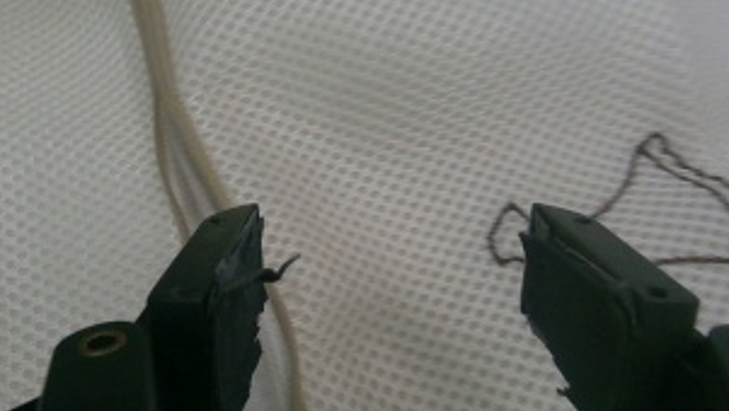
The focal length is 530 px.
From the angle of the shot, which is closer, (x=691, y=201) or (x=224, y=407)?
(x=224, y=407)

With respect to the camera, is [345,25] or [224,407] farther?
[345,25]

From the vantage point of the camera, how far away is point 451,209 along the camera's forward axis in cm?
16.3

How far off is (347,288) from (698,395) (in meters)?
0.096

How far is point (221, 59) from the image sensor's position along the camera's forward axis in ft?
0.564

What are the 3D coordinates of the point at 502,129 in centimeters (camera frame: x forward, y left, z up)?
(17.1, -4.4, 2.4)

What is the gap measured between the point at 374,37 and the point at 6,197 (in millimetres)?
125

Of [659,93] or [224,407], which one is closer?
[224,407]

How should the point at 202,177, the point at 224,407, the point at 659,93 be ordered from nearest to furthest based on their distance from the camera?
1. the point at 224,407
2. the point at 202,177
3. the point at 659,93

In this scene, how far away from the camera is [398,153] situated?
16.7 cm

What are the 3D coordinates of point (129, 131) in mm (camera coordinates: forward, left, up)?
(169, 77, 24)

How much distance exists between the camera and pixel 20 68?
0.177m

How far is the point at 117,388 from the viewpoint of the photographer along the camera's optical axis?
2.34 inches

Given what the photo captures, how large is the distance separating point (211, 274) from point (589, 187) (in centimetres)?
12.9

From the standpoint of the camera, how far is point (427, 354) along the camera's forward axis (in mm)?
145

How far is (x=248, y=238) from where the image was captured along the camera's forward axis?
0.301ft

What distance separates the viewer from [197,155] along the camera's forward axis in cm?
16.2

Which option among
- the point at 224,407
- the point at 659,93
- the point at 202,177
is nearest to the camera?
the point at 224,407

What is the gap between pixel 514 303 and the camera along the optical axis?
149 mm

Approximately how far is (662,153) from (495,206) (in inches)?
2.26

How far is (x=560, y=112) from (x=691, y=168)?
0.043m

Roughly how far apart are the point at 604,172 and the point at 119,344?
0.149 meters

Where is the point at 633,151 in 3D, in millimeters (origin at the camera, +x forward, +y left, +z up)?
(170, -85, 17)
